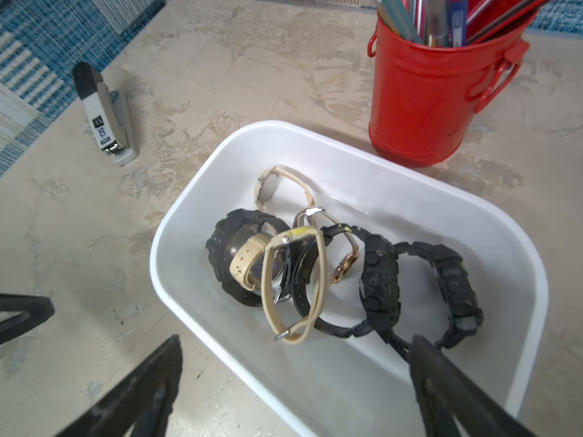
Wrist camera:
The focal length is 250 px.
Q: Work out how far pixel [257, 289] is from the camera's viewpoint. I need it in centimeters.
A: 21.2
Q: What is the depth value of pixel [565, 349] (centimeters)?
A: 17.1
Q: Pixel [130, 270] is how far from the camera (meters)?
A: 0.277
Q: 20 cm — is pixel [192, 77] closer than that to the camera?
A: No
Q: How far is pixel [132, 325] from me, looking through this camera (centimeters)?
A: 25.1
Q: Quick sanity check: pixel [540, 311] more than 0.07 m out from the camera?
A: Yes
